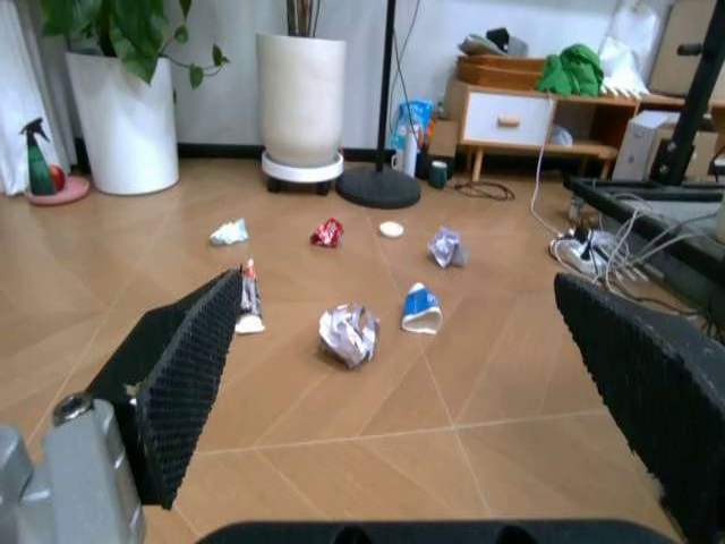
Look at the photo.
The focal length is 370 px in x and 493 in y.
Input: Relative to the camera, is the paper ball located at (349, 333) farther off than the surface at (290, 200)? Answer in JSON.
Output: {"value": false}
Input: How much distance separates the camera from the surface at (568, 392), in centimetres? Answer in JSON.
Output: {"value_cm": 86.8}
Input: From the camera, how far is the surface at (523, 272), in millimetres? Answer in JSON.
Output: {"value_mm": 1296}
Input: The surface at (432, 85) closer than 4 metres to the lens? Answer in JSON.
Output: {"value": true}
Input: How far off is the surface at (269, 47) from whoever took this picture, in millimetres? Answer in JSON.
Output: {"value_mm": 1489}
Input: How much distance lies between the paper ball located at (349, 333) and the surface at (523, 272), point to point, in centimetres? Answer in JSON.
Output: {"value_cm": 77.7}
